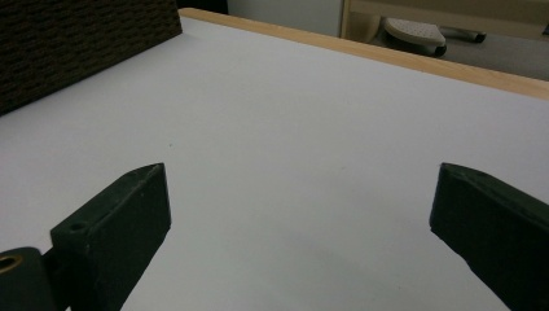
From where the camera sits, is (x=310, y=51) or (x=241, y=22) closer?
(x=310, y=51)

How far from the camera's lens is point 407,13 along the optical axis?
1272mm

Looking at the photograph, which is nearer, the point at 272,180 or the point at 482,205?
the point at 482,205

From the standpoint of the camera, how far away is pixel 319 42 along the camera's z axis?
50.8 cm

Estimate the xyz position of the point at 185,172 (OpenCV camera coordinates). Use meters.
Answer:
(-0.085, 0.017, 0.271)

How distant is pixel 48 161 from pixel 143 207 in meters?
0.298

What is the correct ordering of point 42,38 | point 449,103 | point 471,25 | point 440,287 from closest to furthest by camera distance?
point 440,287, point 449,103, point 42,38, point 471,25

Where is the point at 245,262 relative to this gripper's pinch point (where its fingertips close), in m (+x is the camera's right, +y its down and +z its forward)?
(-0.030, 0.071, 0.091)

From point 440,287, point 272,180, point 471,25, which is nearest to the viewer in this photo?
point 440,287

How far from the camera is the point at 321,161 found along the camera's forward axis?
27.1 cm

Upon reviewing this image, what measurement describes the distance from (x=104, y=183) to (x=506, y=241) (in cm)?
29.7

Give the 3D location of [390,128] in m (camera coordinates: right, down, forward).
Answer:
(0.124, -0.028, 0.299)

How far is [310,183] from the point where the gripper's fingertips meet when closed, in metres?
0.144

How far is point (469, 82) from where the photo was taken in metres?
0.381

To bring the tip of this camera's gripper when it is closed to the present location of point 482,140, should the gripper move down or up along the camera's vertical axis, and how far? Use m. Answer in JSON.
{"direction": "up", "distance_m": 0.021}

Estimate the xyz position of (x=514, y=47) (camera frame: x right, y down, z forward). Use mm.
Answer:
(1405, -630, 1633)

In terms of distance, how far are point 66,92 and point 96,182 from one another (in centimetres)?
20.8

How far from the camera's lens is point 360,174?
0.256 meters

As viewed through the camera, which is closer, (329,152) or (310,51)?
(329,152)

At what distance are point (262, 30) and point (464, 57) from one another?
1.528 meters

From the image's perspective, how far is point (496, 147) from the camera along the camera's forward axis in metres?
0.270

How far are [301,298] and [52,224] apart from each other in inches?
8.46

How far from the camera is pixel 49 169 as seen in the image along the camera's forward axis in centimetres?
28.5

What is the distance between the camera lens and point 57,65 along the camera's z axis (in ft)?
1.255

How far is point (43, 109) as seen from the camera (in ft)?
1.201

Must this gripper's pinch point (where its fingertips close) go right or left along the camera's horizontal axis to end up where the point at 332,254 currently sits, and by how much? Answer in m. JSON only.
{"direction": "right", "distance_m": 0.033}

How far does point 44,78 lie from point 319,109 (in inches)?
14.48
